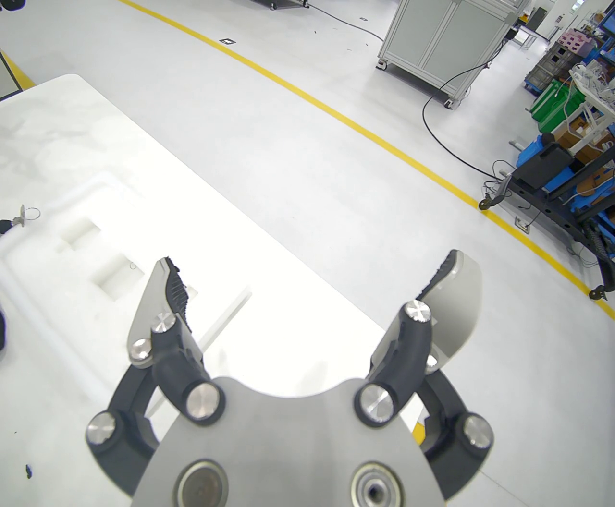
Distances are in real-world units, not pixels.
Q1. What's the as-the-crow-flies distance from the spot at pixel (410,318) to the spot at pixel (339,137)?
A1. 168.9 cm.

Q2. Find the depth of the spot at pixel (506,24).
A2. 155.8 cm.

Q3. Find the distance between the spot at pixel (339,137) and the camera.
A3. 155.8 cm.

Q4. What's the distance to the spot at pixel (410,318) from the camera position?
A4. 7.6 cm.

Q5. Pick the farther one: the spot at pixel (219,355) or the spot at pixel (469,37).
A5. The spot at pixel (469,37).

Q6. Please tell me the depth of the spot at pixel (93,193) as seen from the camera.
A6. 33.9 cm.

